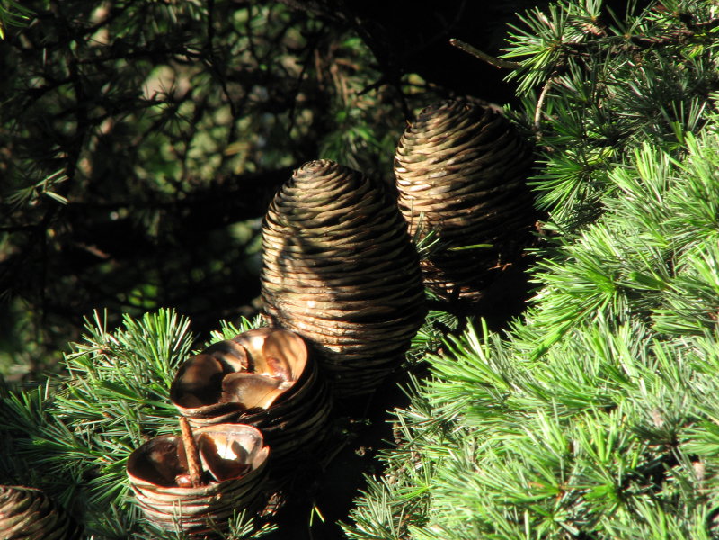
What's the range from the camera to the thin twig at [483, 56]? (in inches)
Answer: 14.5 in
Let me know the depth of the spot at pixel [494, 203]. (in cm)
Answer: 39.2 cm
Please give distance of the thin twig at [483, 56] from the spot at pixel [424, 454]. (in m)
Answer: 0.146 m
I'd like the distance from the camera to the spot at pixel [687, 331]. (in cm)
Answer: 29.7 cm
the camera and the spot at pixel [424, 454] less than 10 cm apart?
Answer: no
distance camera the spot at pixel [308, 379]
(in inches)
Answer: 13.6 in
